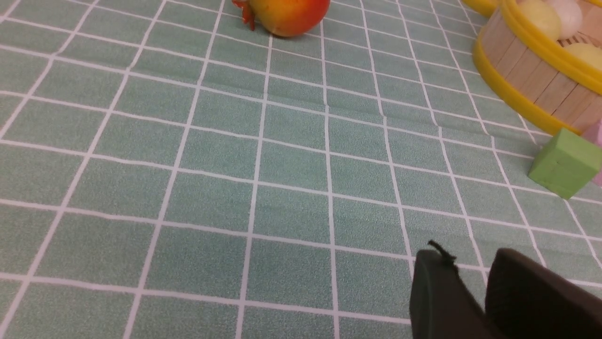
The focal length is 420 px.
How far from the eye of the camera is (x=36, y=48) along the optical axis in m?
0.288

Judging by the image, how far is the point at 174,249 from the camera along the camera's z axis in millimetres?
213

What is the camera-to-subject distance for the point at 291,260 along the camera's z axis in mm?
226

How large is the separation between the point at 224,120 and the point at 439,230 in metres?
0.157

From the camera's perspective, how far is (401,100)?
36.3cm

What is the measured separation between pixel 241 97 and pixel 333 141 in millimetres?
74

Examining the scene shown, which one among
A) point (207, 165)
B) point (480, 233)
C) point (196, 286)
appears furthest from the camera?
point (480, 233)

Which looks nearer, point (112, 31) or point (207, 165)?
point (207, 165)

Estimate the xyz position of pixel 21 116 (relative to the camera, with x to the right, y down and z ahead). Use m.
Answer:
(-0.162, -0.034, 0.246)

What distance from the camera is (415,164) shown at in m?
0.308

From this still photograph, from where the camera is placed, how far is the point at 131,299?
0.192m

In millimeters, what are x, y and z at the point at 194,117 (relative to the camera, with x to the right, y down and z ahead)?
(-71, -38, 281)

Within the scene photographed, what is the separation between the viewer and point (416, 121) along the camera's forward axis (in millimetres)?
347

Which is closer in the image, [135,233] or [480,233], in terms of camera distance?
[135,233]

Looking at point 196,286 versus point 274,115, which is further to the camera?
point 274,115

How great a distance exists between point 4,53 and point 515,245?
0.355 m

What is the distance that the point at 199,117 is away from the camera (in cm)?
28.3

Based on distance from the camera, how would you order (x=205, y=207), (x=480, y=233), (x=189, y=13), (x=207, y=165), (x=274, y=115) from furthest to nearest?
1. (x=189, y=13)
2. (x=274, y=115)
3. (x=480, y=233)
4. (x=207, y=165)
5. (x=205, y=207)

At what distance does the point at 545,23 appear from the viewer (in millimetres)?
425

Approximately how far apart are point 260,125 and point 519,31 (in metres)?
0.263

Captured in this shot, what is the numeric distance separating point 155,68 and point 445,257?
10.31 inches

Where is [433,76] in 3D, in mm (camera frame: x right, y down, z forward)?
(124, -93, 405)
